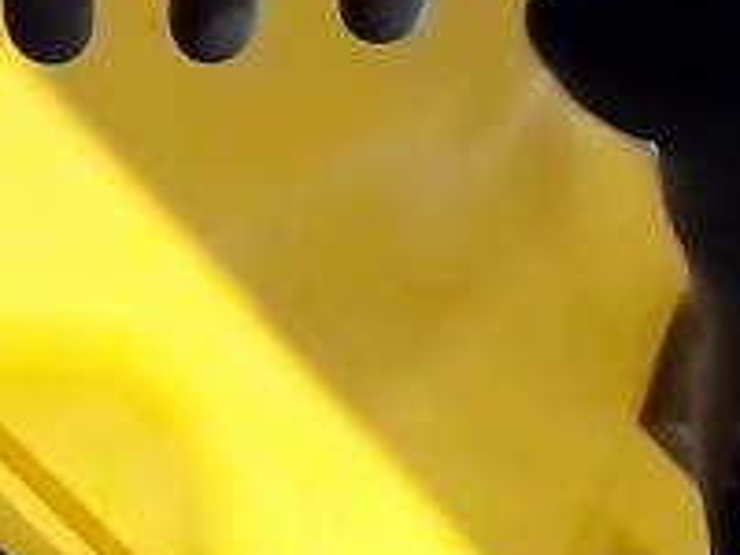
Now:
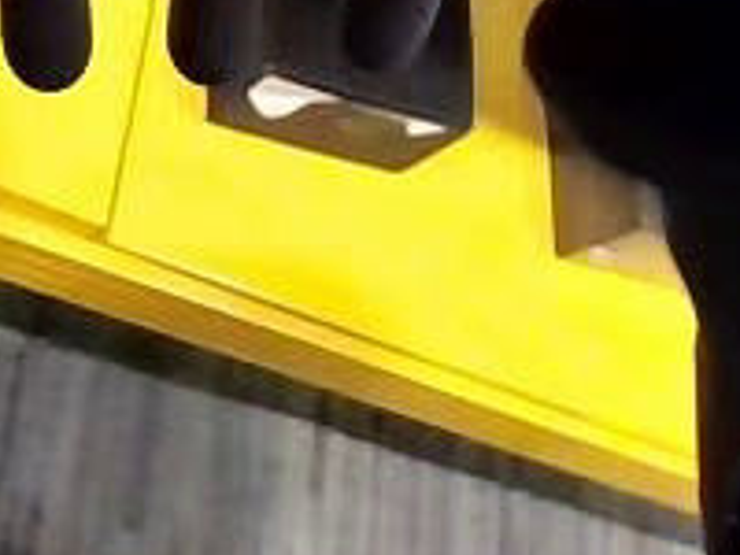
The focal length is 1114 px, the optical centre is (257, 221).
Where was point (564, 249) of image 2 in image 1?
out of view
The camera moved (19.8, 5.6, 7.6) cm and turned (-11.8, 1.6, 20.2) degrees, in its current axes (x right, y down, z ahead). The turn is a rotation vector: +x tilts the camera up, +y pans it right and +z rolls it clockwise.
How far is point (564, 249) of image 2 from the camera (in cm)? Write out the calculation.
Same point in image 1: out of view, so can't triangulate
Depth by eye ~ 54.3 cm
